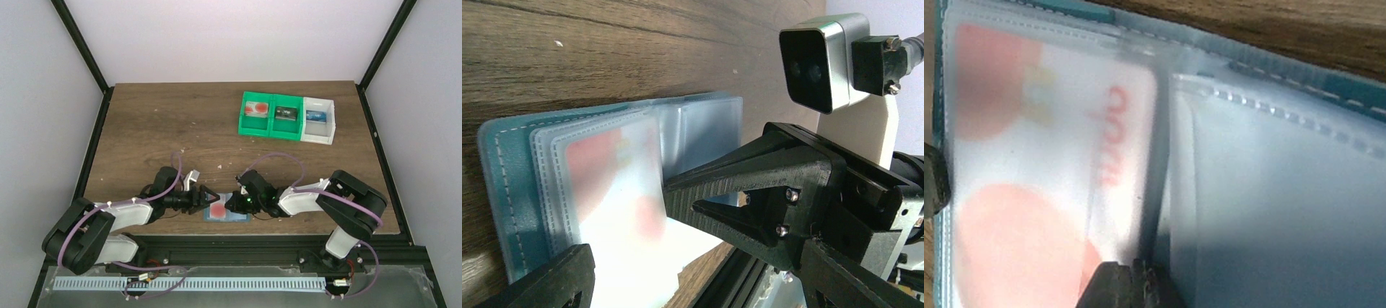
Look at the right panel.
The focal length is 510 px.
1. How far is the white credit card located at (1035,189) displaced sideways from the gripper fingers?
Left 2.0 cm.
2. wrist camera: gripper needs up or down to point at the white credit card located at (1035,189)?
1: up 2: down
1: up
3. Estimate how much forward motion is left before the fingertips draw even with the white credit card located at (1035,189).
1.5 cm.
